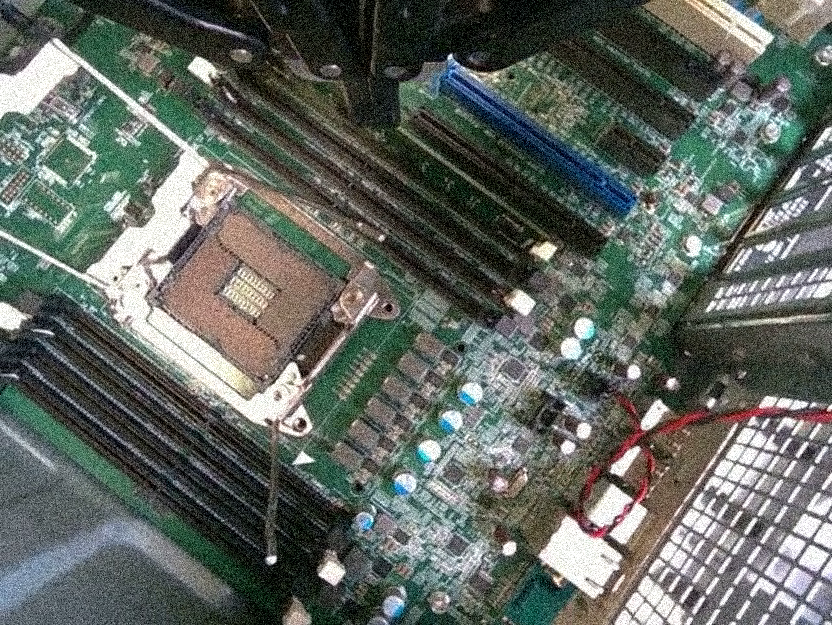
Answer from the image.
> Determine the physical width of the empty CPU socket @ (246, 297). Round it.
~0.06 m
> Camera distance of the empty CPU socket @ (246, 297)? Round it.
~0.20 m
